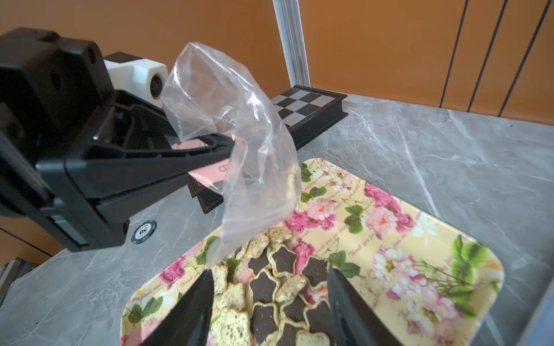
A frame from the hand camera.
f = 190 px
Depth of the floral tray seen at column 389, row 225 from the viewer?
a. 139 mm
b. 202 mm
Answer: b. 202 mm
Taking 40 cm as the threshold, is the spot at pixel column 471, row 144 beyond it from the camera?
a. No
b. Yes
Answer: a. No
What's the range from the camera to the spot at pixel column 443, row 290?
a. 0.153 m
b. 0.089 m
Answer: a. 0.153 m
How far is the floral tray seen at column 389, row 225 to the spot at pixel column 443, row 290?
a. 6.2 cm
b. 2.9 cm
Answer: a. 6.2 cm
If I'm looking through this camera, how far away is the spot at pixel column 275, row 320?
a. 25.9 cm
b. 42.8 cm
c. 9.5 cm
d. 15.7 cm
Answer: d. 15.7 cm
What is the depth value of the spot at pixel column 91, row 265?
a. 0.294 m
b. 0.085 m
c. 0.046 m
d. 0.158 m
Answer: a. 0.294 m
